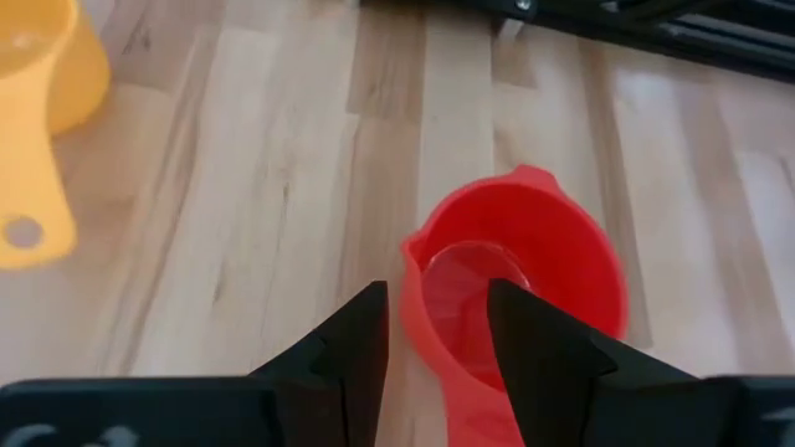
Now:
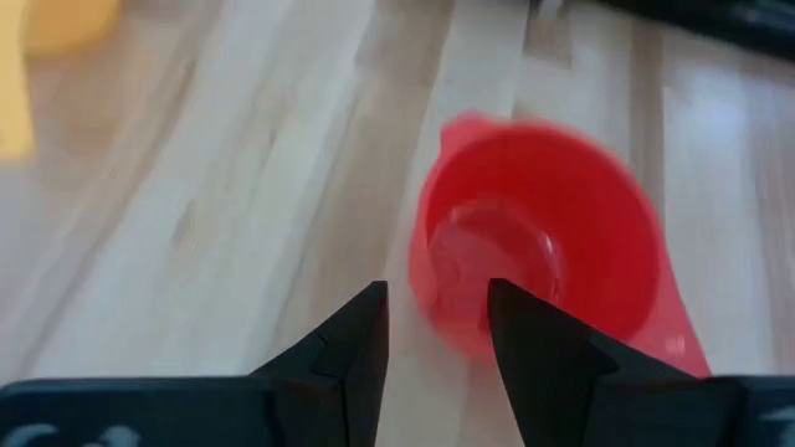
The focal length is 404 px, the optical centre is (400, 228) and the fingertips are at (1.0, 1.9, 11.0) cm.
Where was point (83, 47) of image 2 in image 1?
[84, 122]
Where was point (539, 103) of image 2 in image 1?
[514, 127]
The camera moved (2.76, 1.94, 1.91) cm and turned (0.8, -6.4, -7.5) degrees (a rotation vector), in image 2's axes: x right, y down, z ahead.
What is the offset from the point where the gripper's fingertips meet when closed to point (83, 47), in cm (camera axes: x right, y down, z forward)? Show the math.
Match in image 1: (84, 122)
Lens distortion: small
Corrected for the turn = (84, 122) rotated by (-0.8, 6.4, 7.5) degrees = (166, 101)
Disparity in x = 166 − 83 = 83 px
Pixels from centre = 166 − 400 = -234 px
Depth = (focal length × move right − pixels from centre × move ahead) / disparity = (404 × 2.76 − (-234) × 1.91) / 83 = (1115.04 − (-446.94)) / 83 = 1561.98 / 83 = 18.8 cm
Right of the camera ≈ -15.0 cm
Down from the camera ≈ -8.6 cm
From the fingertips = (right, down, depth) − fingertips = (-15.0, -8.6, 18.8) − (1.0, 1.9, 11.0) = (-16.0, -10.5, 7.8) cm
Between the fingers? no
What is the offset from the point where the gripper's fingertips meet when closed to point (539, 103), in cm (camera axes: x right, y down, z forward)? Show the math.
Match in image 1: (514, 127)
Lens distortion: small
Corrected for the turn = (514, 127) rotated by (-0.8, 6.4, 7.5) degrees = (576, 148)
Disparity in y = 148 − 103 = 45 px
Pixels from centre = 148 − 228 = -80 px
Depth = (focal length × move down − pixels from centre × move ahead) / disparity = (404 × 1.94 − (-80) × 1.91) / 45 = (783.76 − (-152.8)) / 45 = 936.56 / 45 = 20.8 cm
Right of the camera = (x − centre x) × depth / focal length = (539 − 400) × 20.8 / 404 = 7.2 cm
Down from the camera = (y − centre y) × depth / focal length = (103 − 228) × 20.8 / 404 = -6.4 cm
From the fingertips = (right, down, depth) − fingertips = (7.2, -6.4, 20.8) − (1.0, 1.9, 11.0) = (6.2, -8.3, 9.8) cm
Between the fingers? no
